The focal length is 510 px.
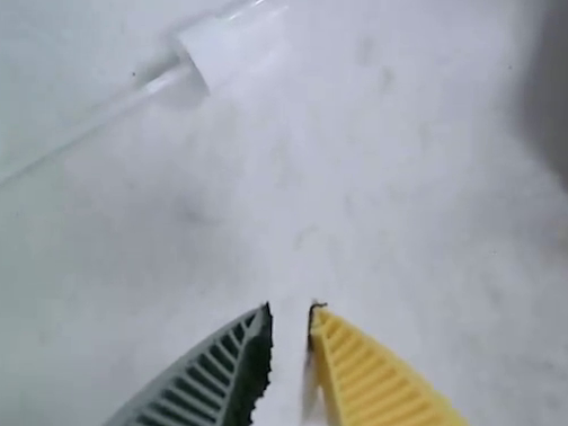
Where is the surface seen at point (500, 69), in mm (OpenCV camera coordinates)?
(92, -61, 215)

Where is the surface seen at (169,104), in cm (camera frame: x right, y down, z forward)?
(-4.6, -4.4, 20.9)

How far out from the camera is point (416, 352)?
0.617ft

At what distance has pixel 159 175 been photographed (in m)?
0.202

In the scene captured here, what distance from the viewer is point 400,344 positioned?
189mm

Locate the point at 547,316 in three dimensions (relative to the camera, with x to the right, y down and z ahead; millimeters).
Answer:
(102, 40, 192)

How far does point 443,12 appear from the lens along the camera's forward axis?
8.71 inches

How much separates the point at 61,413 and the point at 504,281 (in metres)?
0.170

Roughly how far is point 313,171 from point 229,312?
0.211 feet

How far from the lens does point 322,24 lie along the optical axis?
21.9 centimetres

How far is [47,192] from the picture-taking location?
200mm

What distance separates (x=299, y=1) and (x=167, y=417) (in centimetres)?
18.4

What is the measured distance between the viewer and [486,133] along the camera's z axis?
209 mm

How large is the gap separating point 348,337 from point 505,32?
171 millimetres

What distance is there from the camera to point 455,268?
0.642 ft

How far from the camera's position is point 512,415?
0.602 ft

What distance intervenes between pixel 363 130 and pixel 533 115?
0.073 m

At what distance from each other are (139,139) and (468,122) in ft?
0.439
